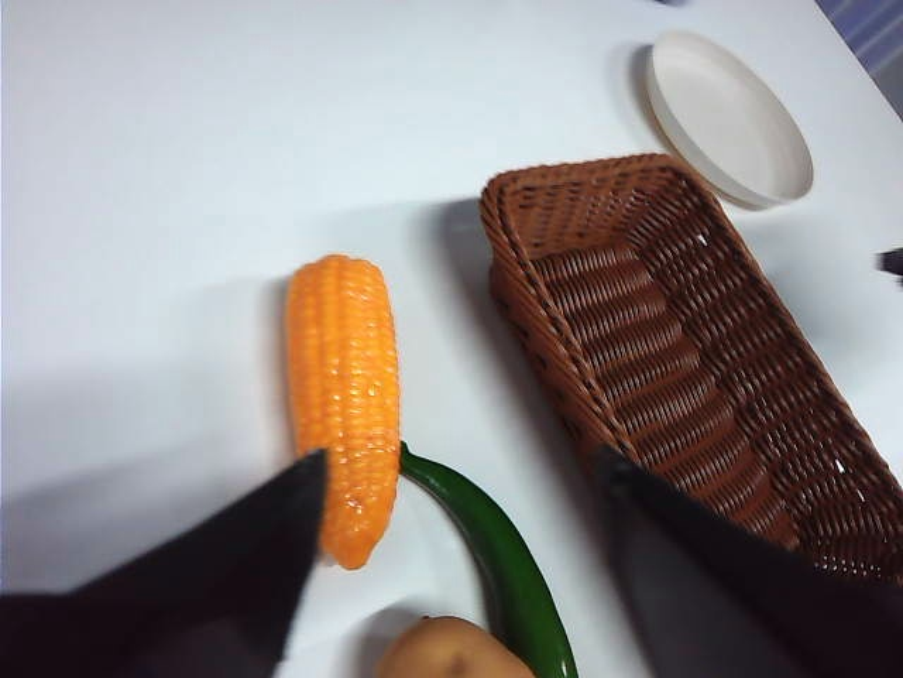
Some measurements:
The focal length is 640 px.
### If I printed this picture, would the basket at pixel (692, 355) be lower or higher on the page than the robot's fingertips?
higher

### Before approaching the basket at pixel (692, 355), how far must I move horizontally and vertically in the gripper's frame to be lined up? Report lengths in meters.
right: 0.148m / down: 0.083m

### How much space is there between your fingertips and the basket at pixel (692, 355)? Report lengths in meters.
0.320m

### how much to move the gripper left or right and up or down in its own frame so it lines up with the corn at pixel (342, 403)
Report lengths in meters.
left: 0.048m / down: 0.041m

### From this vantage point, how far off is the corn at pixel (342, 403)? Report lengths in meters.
0.253m

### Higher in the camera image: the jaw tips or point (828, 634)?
the jaw tips

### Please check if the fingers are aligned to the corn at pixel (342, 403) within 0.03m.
no

